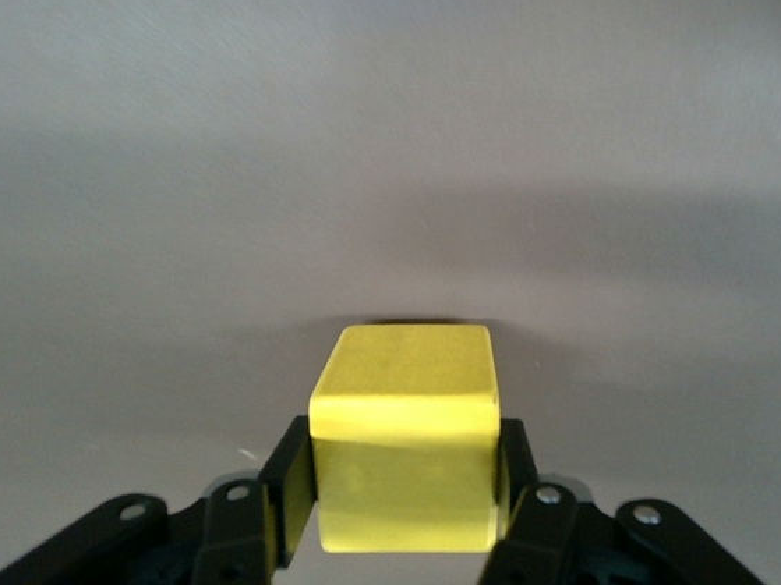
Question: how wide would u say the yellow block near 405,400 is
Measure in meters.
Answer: 0.047 meters

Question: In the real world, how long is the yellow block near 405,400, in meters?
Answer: 0.067 meters

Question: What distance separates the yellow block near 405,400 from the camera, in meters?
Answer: 0.137 meters

